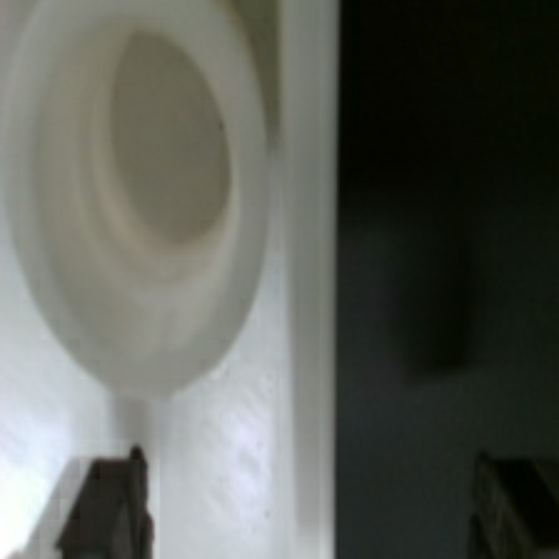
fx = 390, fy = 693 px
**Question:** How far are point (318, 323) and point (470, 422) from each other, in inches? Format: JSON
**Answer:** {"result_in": 1.8}

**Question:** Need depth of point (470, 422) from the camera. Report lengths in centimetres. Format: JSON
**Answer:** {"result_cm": 10.5}

